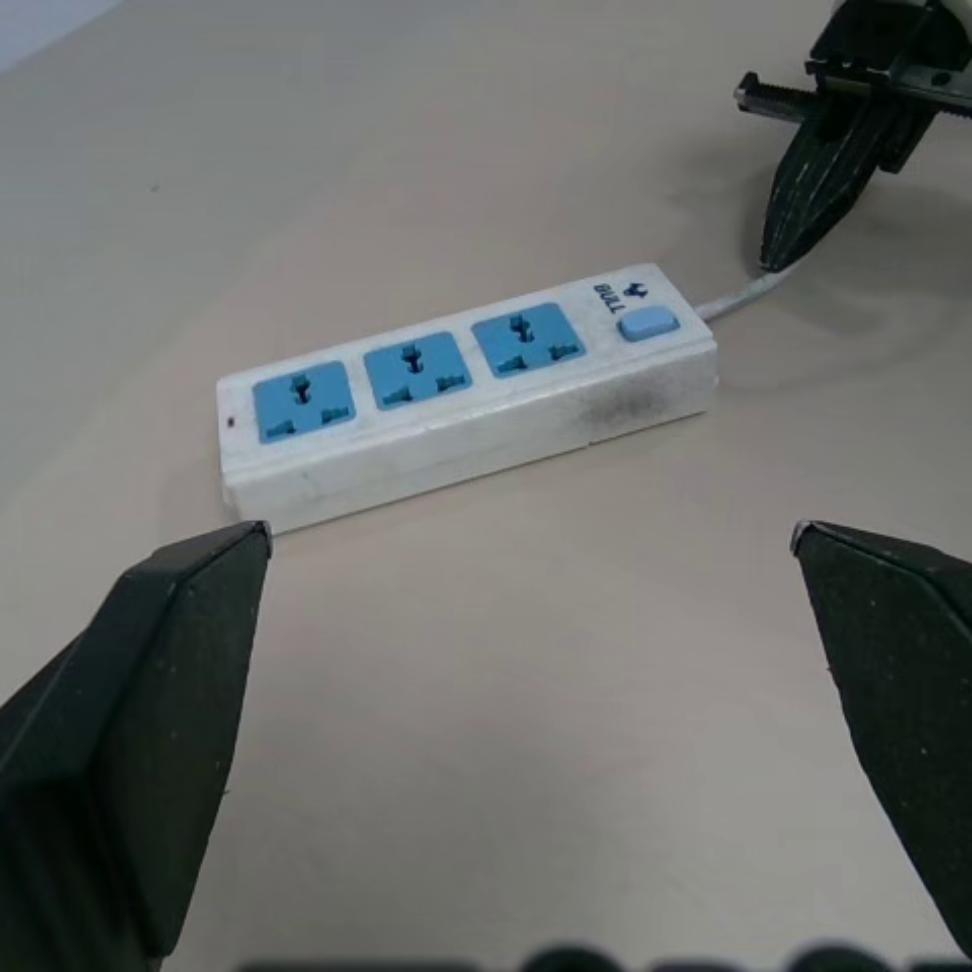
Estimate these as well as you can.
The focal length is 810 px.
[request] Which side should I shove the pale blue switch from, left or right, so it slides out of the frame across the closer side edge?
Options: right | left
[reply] left
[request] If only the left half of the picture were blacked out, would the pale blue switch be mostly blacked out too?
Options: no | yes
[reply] no
